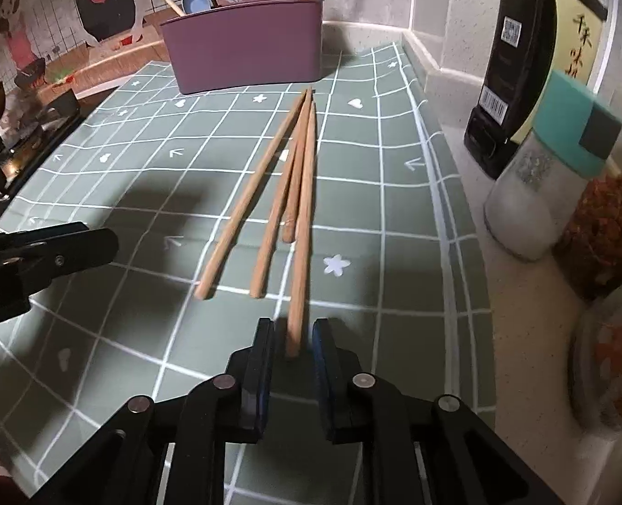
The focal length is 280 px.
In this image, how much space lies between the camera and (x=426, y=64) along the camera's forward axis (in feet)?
0.707

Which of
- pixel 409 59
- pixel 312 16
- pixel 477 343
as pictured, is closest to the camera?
pixel 477 343

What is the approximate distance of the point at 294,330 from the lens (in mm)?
124

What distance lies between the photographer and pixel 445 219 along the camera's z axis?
0.158 metres

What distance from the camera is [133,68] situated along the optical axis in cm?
38.3

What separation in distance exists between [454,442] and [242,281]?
12.0 centimetres

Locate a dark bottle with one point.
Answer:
(518, 75)

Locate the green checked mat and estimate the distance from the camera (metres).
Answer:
[184, 125], 0.241 metres

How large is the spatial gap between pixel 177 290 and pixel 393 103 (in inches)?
9.63

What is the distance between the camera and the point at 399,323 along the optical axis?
12.7 cm

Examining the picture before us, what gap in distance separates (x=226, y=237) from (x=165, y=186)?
0.268 ft

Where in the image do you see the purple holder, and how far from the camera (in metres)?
[243, 49], 0.245 metres

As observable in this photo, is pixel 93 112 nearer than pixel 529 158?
No

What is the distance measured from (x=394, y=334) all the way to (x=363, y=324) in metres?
0.016

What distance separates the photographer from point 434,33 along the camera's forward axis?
20.5 centimetres

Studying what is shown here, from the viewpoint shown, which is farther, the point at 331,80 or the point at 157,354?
the point at 331,80

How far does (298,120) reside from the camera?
229 millimetres

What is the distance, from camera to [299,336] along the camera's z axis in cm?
12.4

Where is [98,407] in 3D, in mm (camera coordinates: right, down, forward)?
(-106, 79, 96)

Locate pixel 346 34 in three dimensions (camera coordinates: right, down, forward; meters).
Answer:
(0.059, -0.325, 0.327)
